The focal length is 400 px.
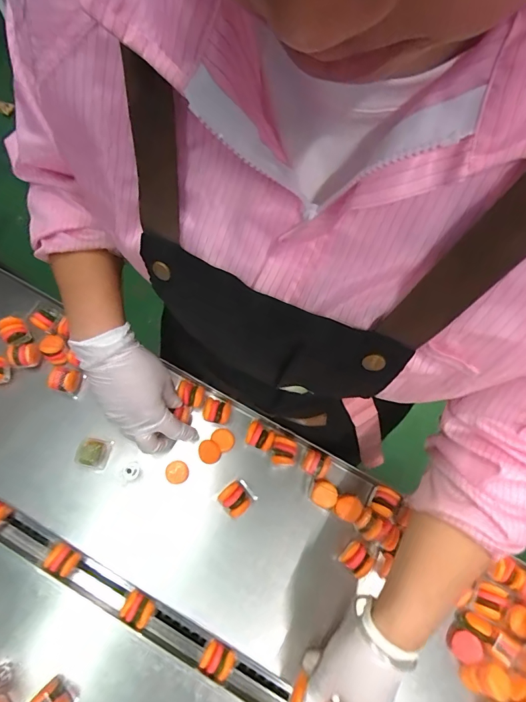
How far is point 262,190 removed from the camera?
0.257m

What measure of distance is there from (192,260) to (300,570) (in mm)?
366

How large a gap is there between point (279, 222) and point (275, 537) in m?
0.372

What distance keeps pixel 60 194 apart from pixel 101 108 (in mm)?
182

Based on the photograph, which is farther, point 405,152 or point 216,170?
point 216,170

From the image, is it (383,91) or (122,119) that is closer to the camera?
(383,91)

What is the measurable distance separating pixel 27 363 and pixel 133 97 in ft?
1.248

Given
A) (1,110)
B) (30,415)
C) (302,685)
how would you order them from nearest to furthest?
(302,685) → (30,415) → (1,110)

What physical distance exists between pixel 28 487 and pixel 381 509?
0.418m

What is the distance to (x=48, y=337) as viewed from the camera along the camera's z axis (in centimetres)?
49.8

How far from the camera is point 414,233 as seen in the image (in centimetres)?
23.0

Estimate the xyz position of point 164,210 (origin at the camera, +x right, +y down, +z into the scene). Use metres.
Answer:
(-0.066, -0.094, 0.269)

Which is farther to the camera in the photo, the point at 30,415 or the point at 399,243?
the point at 30,415

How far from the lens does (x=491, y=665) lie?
0.416 meters

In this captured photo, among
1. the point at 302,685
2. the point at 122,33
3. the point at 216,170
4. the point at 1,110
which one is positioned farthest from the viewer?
the point at 1,110

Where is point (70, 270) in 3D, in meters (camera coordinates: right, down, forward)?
(-0.187, -0.078, 0.391)

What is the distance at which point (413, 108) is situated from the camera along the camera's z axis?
0.600ft

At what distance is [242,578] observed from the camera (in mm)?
457

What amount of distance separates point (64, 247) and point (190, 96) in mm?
258

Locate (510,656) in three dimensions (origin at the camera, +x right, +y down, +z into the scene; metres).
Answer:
(0.259, 0.320, 0.421)

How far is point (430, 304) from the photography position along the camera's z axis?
0.768 feet

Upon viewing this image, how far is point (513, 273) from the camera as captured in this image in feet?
0.669

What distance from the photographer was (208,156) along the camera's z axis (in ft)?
0.849
